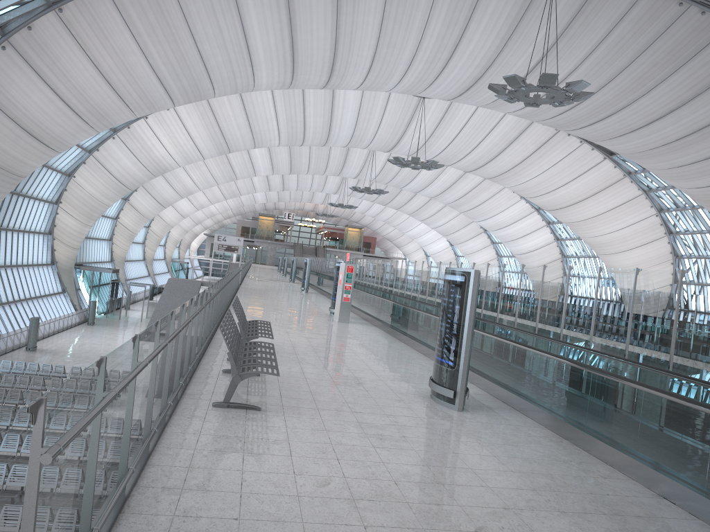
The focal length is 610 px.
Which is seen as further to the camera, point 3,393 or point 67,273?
point 67,273

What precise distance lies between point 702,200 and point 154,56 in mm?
32737

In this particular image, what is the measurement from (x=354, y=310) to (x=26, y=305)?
85.2 feet

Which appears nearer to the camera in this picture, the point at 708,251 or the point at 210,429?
the point at 210,429

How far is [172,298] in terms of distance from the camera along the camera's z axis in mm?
29627

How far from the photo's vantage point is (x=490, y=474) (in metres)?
5.59

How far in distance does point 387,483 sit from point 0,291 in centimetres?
3727

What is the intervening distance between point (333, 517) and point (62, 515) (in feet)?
6.09

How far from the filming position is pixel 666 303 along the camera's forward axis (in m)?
8.24

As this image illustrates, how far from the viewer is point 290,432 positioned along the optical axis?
20.2 ft

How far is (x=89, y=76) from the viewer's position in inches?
1047

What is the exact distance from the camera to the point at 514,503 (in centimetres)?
492

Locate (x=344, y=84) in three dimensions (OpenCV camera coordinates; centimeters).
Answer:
(-58, -985, 3342)

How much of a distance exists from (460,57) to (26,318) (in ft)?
97.5

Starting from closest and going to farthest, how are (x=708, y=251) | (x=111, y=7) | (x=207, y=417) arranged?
1. (x=207, y=417)
2. (x=111, y=7)
3. (x=708, y=251)

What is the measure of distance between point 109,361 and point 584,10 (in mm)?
27983

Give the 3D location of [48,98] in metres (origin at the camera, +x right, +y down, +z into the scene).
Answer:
(-13.29, -7.28, 26.63)

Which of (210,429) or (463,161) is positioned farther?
(463,161)

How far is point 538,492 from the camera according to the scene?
5.24 metres

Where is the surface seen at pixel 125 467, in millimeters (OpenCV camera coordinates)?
(-1606, 1407, 4296)

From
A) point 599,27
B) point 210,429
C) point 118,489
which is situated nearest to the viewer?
point 118,489

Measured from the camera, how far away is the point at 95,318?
4991 cm

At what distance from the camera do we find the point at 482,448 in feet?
21.1
